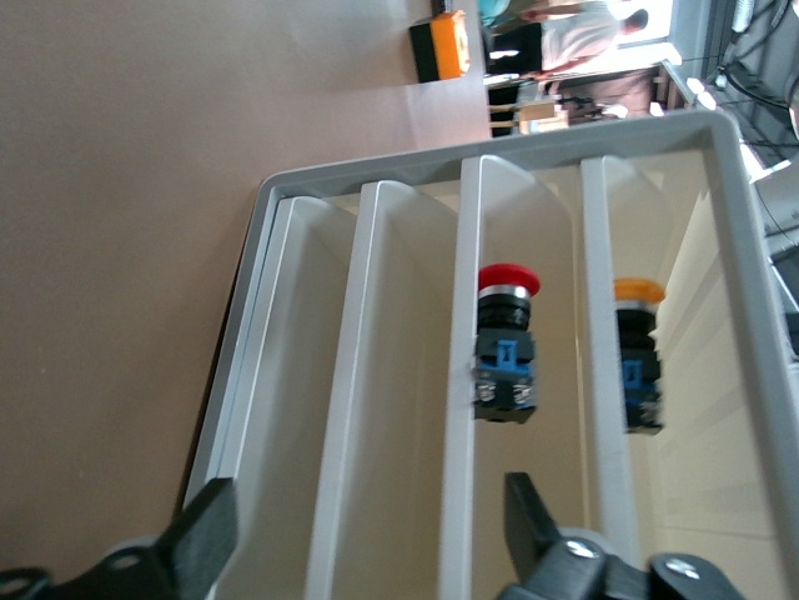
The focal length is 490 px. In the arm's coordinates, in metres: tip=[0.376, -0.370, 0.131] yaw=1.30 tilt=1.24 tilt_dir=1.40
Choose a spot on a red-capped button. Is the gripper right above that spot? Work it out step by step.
Red-capped button: pixel (503, 274)
Going straight down, the gripper lands at: (78, 454)
Offset right in the image: about 0.103 m
Offset up in the image: about 0.078 m
Image right, in the arm's axes = (cos(yaw), sin(yaw)) = (cos(1.30), sin(1.30)) = (0.267, 0.964)
Image up, in the arm's axes = (-sin(yaw), cos(yaw)) = (-0.964, 0.267)
Move = offset right * image right + offset up * image up = 0.103 * (0.267, 0.964) + 0.078 * (-0.964, 0.267) = (-0.048, 0.120) m
New position = tip + move = (0.376, -0.370) + (-0.048, 0.120) = (0.328, -0.250) m
Length of the move = sqrt((-0.048)^2 + 0.120^2) = 0.129 m
Lined up (within 0.02 m)? 0.129 >= 0.02, so no
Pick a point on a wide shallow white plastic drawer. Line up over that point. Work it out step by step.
Wide shallow white plastic drawer: pixel (367, 471)
Going straight down, the gripper lands at: (78, 454)
Offset right in the image: about 0.092 m
Offset up in the image: about -0.027 m
Image right, in the arm's axes = (cos(yaw), sin(yaw)) = (cos(1.30), sin(1.30)) = (0.267, 0.964)
Image up, in the arm's axes = (-sin(yaw), cos(yaw)) = (-0.964, 0.267)
Move = offset right * image right + offset up * image up = 0.092 * (0.267, 0.964) + (-0.027) * (-0.964, 0.267) = (0.051, 0.081) m
New position = tip + move = (0.376, -0.370) + (0.051, 0.081) = (0.427, -0.289) m
Length of the move = sqrt(0.051^2 + 0.081^2) = 0.096 m
Lined up already (within 0.02 m)? 0.096 >= 0.02, so no
